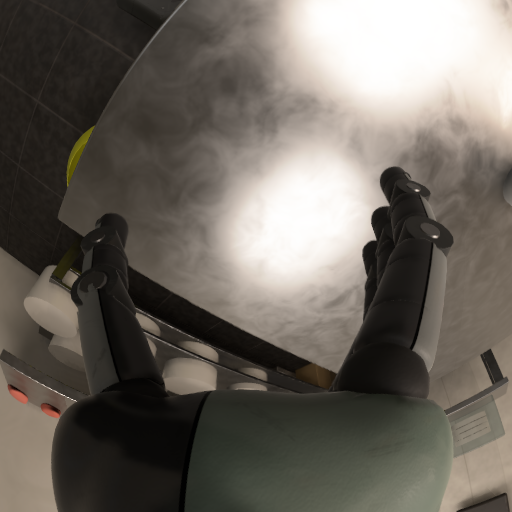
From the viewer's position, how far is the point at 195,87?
0.861 feet

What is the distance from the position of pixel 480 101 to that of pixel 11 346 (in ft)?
7.53

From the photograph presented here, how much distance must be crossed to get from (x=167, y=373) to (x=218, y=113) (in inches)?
54.33

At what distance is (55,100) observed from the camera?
2.746 ft

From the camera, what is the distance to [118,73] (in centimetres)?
81.3

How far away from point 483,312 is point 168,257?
854 mm

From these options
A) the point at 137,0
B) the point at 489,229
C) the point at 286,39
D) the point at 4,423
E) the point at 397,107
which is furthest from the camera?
the point at 4,423

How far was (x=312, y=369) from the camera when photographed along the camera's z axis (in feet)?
7.39

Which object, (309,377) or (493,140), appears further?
(309,377)

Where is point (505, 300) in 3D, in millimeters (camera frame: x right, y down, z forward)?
(758, 135, 549)

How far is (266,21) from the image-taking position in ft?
0.69

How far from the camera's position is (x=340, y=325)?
565 millimetres

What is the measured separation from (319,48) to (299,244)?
0.932 feet

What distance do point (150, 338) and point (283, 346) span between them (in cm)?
88.3

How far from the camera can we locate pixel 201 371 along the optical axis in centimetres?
133.0

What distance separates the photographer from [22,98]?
30.95 inches

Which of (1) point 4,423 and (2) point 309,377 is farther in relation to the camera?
(2) point 309,377

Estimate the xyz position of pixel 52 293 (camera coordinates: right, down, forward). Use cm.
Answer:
(-92.2, 17.0, 95.3)

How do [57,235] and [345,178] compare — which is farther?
[57,235]

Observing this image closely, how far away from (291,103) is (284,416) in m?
0.32

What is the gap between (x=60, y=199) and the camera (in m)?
1.18

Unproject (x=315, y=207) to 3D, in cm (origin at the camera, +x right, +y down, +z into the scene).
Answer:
(8.5, -7.0, 37.1)

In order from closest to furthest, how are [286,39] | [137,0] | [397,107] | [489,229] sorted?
[286,39] → [397,107] → [489,229] → [137,0]
